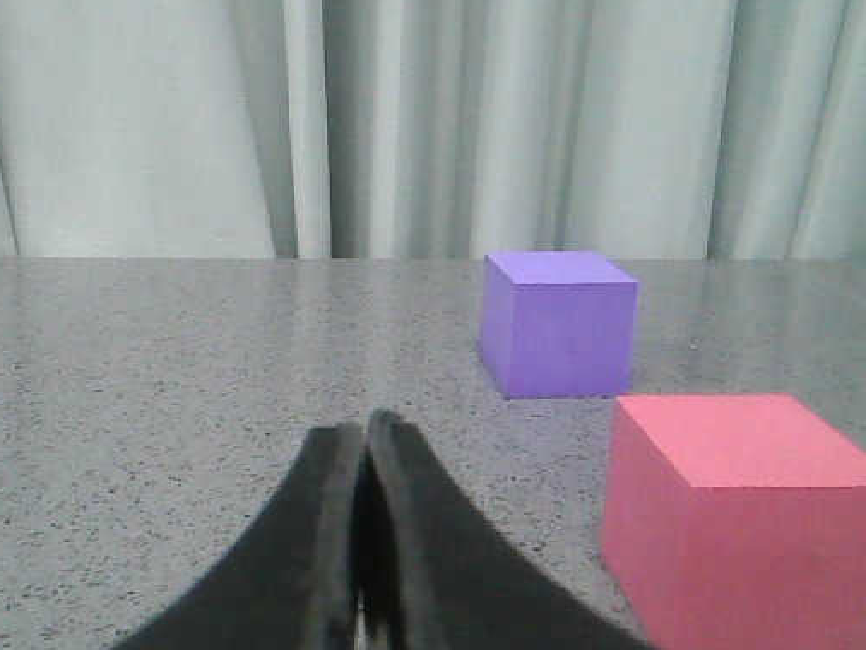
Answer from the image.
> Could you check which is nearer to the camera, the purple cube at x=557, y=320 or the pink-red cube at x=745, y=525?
pink-red cube
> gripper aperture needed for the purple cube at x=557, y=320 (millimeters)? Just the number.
80
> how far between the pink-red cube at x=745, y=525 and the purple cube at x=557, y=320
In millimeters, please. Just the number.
186
